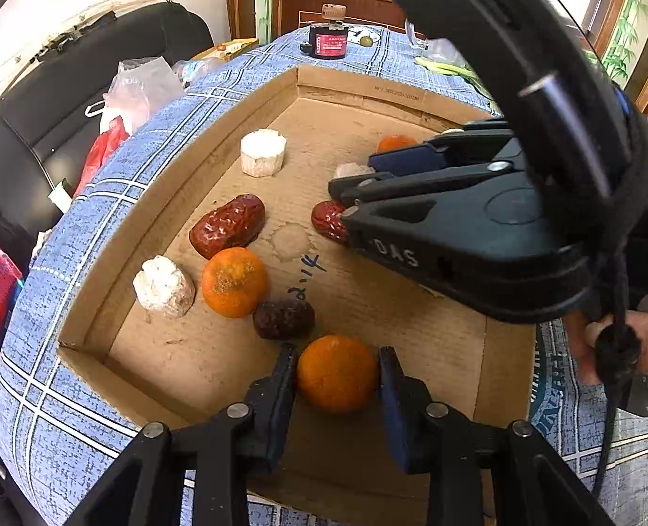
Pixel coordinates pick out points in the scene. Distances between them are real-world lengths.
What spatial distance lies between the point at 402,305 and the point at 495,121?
4.42 inches

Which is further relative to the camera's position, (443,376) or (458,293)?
(443,376)

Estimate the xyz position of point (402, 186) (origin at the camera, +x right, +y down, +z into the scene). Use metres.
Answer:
(0.028, -0.028, 0.098)

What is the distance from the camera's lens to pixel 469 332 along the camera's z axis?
13.9cm

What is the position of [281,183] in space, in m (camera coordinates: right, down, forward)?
(-0.029, -0.054, 0.189)

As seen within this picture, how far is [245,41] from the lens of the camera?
0.940m

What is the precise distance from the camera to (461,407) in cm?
11.8

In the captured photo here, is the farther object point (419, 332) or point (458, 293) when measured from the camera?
point (419, 332)

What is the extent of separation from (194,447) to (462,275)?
0.085 meters

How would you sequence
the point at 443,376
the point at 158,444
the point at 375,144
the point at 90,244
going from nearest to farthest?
the point at 158,444
the point at 443,376
the point at 90,244
the point at 375,144

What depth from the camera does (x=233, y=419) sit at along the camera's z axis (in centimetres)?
7.1

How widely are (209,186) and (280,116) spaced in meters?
0.108

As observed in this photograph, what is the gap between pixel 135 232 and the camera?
0.434ft

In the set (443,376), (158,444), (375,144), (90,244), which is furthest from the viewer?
(375,144)

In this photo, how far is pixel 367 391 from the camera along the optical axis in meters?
0.100

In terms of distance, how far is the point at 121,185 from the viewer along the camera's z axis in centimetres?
17.6

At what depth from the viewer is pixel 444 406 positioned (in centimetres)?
7.3

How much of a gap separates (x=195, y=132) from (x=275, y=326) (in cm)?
20.4

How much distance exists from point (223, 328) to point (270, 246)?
0.053m

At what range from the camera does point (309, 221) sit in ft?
0.560

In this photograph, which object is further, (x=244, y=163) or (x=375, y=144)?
(x=375, y=144)

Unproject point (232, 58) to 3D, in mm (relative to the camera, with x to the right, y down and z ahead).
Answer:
(-340, -745, 821)
